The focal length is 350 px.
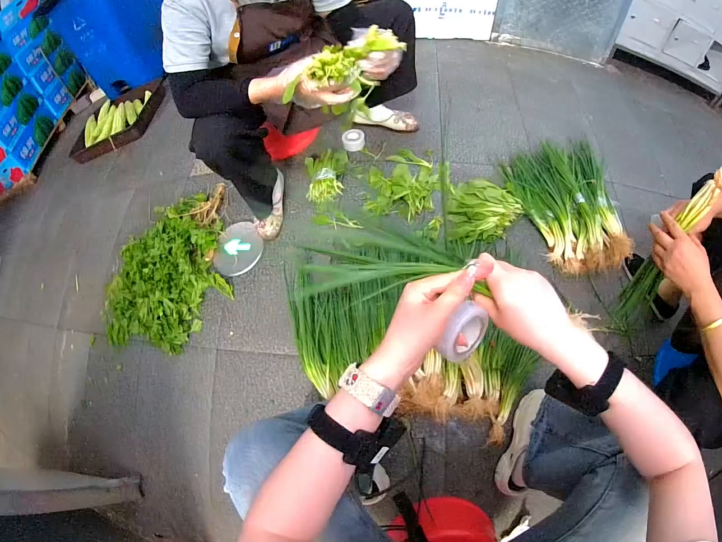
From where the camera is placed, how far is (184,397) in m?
0.86

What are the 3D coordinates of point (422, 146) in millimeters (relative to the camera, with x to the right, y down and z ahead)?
(192, -418, 1083)

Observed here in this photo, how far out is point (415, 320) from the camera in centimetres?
30.3

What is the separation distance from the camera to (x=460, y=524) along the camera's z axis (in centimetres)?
52.6

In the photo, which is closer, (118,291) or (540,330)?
(540,330)

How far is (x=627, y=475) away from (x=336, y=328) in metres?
0.68

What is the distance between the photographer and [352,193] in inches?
40.28

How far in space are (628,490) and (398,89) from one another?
119.3cm

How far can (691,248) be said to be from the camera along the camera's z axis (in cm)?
36.8

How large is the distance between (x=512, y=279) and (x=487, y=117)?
3.493ft

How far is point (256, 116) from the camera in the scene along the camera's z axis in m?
0.75

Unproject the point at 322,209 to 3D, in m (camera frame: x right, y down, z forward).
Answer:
(-0.112, -0.180, 0.990)

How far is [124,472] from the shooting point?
0.79 m

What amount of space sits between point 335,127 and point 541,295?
1.06m

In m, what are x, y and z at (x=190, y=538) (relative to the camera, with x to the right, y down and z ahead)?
(-0.547, 0.751, 0.693)

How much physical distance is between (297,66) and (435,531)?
34.26 inches

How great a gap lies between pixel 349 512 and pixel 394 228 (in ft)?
2.45

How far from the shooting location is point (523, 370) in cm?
73.4

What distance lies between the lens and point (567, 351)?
275mm
